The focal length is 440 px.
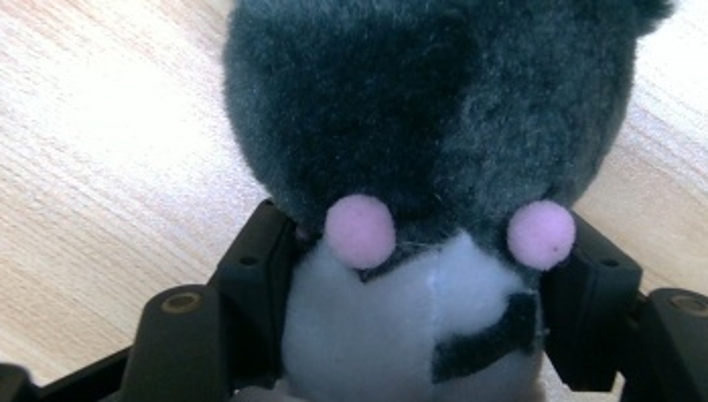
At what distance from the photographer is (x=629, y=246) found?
0.347 ft

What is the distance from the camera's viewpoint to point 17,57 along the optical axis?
0.116 m

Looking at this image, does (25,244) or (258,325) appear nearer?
(258,325)

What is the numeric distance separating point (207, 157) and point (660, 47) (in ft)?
0.365

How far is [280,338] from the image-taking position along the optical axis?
0.250ft

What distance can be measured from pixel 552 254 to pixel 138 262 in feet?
0.350

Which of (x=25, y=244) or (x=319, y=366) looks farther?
(x=25, y=244)

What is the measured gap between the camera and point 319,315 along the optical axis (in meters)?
0.070

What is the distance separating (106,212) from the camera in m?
0.121

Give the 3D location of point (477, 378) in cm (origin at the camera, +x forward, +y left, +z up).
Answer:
(6.5, -1.9, -2.7)

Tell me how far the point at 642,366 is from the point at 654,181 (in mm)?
57

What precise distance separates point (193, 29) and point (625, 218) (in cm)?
11.6

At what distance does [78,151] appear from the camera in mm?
119

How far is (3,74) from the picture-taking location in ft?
0.386

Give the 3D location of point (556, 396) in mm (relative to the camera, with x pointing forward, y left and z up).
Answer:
(113, -54, -52)

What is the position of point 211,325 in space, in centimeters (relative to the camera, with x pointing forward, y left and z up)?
(6.3, 2.0, -1.8)

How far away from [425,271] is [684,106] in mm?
84

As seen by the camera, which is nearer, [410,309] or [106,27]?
[410,309]

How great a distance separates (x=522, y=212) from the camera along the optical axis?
6.0cm

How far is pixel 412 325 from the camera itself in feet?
0.201

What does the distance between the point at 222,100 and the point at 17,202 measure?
0.213 feet
